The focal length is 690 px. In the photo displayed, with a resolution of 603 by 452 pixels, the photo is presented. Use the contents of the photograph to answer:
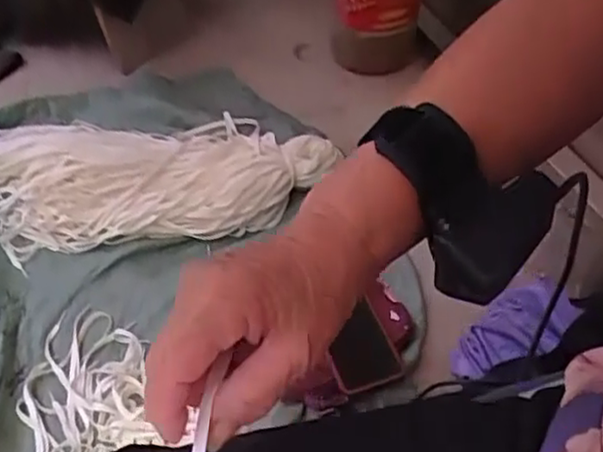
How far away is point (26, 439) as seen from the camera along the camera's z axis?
78.6 cm

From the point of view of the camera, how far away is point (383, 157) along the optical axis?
1.034 feet

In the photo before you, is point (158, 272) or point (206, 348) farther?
point (158, 272)

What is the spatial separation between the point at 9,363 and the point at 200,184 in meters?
0.349

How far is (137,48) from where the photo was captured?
49.81 inches

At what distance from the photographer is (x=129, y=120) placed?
46.61 inches

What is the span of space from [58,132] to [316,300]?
0.876 meters

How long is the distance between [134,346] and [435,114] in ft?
2.082

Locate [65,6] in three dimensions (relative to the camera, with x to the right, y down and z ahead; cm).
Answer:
(-40.1, -37.4, 116.9)

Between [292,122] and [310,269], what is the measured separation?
87.8cm

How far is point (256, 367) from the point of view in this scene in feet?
0.943

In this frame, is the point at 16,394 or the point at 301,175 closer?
the point at 16,394

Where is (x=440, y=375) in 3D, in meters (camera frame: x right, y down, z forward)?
(0.175, 0.188, 0.864)

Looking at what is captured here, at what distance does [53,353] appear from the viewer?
0.864m

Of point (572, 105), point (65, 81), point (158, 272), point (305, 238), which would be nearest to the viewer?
point (305, 238)

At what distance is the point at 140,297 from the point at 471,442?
60.8 cm

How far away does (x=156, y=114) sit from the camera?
1148mm

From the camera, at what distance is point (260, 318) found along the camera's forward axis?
27.6 centimetres

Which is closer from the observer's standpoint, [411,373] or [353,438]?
[353,438]

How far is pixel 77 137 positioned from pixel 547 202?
34.13 inches

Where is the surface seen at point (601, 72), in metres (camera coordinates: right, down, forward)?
(0.143, -0.073, 0.329)

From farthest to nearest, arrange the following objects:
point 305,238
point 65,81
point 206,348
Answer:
1. point 65,81
2. point 305,238
3. point 206,348

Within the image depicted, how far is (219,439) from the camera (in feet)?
0.945
